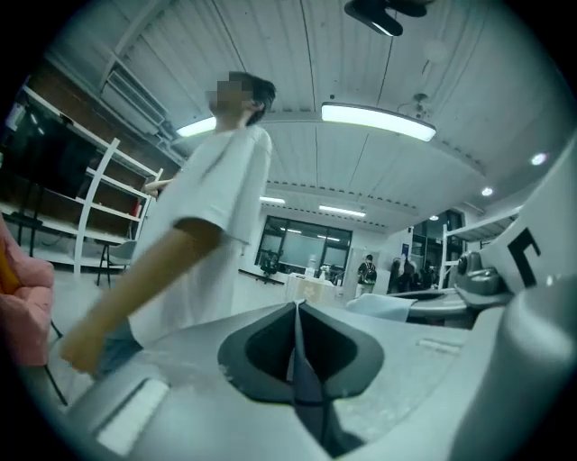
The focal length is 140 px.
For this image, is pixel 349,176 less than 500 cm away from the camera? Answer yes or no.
yes
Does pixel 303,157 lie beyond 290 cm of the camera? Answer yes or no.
no
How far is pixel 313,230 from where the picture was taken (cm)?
around 503.6 cm
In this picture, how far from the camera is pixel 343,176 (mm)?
around 2476 mm
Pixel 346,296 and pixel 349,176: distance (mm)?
around 3575 mm
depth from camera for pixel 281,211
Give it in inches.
around 209.5 in
